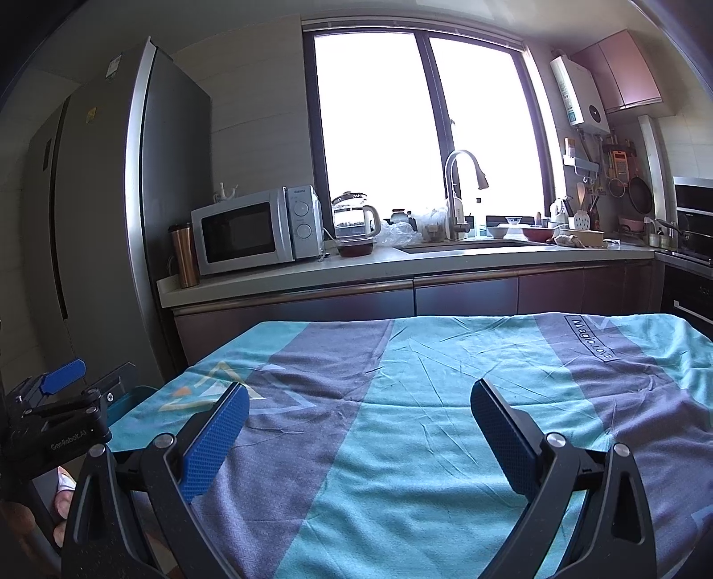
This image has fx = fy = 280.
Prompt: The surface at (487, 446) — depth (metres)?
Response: ~0.19 m

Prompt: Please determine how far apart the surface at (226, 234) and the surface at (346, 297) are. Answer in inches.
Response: ~19 in

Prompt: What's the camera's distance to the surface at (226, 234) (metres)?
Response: ~0.83 m

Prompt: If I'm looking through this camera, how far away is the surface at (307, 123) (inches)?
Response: ~42 in

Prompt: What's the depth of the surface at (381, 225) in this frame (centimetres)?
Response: ~106 cm

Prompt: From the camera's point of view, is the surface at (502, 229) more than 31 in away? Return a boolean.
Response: true

